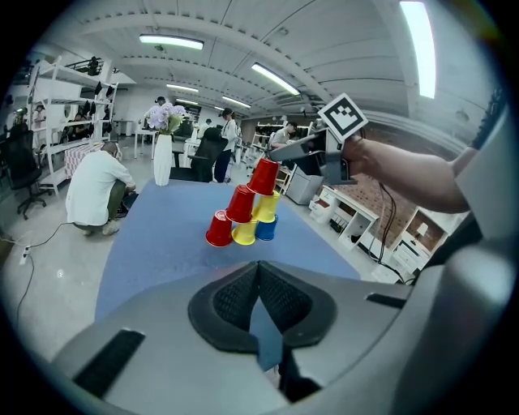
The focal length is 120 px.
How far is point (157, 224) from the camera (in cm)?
28.4
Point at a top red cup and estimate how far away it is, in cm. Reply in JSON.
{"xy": [265, 176], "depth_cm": 27.8}
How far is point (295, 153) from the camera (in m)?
0.218
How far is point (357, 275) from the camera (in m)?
0.332
